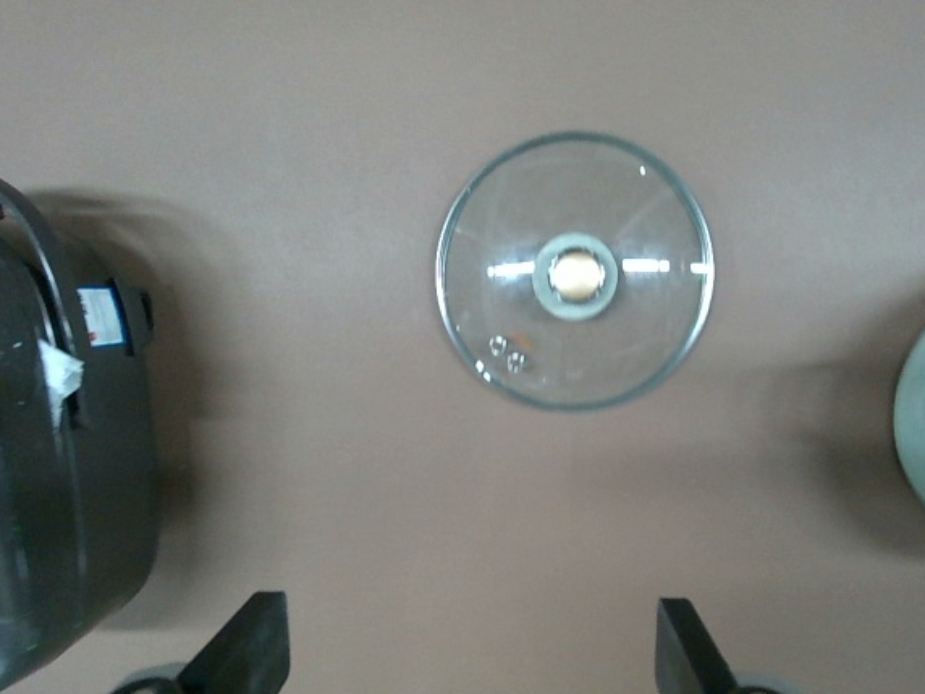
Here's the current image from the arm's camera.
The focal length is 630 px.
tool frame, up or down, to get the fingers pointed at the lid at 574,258 up
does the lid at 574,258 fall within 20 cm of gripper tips no
